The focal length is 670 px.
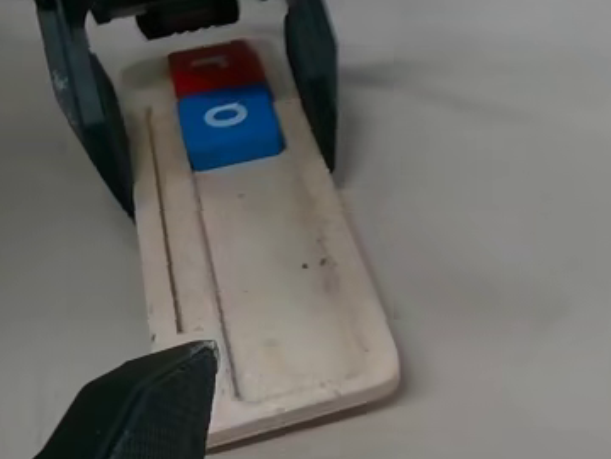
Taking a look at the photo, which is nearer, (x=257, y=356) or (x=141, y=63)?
(x=257, y=356)

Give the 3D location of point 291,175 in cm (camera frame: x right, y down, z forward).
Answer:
(-0.4, -1.7, 22.0)

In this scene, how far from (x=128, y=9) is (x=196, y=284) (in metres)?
0.092

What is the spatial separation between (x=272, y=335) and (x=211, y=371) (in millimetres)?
78

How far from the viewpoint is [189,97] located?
0.795 ft

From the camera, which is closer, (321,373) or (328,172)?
(321,373)

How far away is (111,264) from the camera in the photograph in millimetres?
206

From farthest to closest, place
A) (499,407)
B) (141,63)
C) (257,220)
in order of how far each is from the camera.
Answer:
1. (141,63)
2. (257,220)
3. (499,407)

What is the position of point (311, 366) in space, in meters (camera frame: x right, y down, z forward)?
(0.002, 0.035, 0.169)

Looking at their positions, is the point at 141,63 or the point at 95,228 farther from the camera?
the point at 141,63

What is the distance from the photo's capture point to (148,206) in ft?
0.706

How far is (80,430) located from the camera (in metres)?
0.070

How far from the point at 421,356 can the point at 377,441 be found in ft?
0.089

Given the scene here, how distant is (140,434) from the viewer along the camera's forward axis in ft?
0.238

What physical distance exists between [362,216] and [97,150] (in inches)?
3.22

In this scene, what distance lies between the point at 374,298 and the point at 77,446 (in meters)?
0.123

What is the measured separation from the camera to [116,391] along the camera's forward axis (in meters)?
0.077

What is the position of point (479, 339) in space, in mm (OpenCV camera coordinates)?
(46, 29, 174)

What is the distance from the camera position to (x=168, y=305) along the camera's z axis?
188 millimetres

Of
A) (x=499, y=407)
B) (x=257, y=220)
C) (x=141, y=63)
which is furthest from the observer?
(x=141, y=63)

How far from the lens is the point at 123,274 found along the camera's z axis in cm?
20.2

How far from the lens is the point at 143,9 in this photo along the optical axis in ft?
0.738

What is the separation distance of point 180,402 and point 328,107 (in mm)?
152
